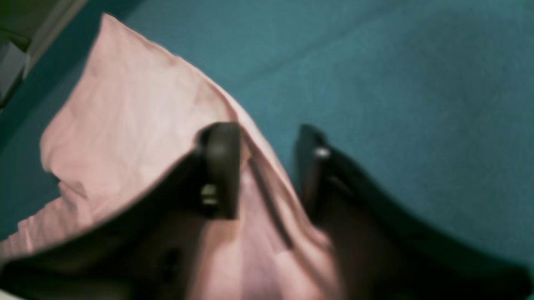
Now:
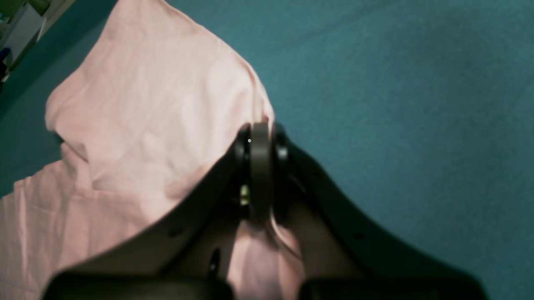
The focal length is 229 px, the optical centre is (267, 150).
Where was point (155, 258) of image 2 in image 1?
on the gripper
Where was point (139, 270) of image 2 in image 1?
on the gripper
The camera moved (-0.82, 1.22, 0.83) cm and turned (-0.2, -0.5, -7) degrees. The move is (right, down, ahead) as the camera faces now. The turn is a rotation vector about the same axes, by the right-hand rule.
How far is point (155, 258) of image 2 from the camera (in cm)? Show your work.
In image 1: it moves with the camera, so can't triangulate
Estimated depth ≈ 4.9 cm
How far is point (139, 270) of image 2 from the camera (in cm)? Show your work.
In image 1: it moves with the camera, so can't triangulate
Estimated depth ≈ 4.6 cm
